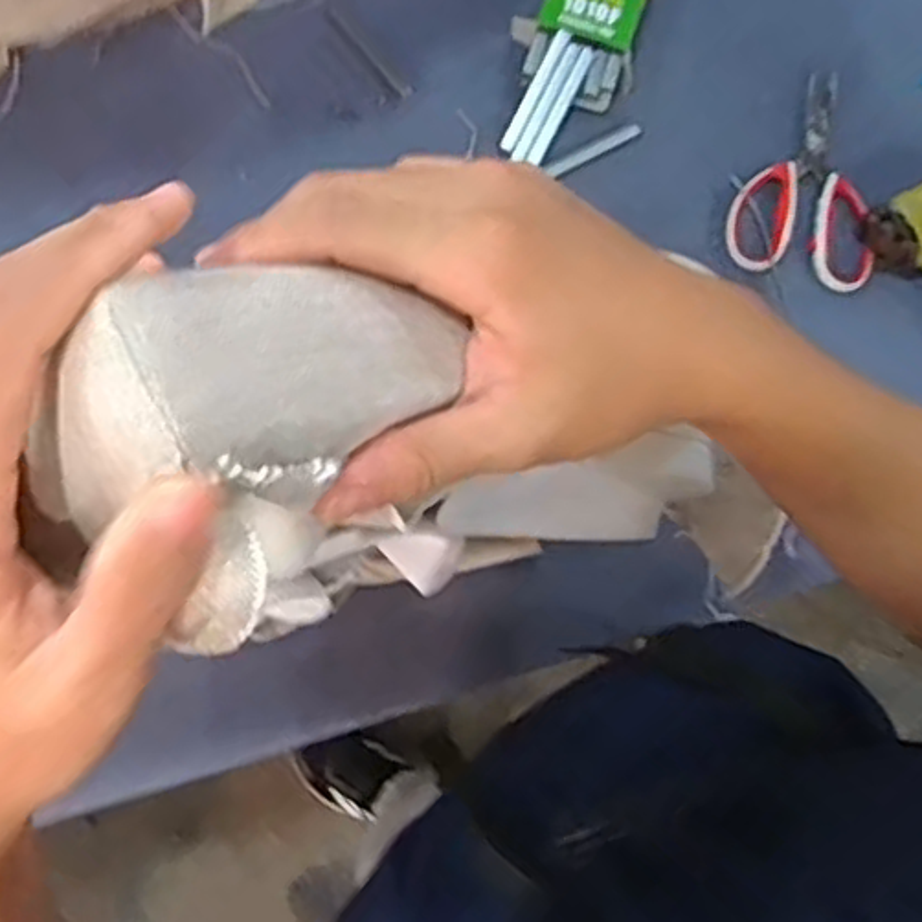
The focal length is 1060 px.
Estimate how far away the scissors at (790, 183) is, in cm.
83.3
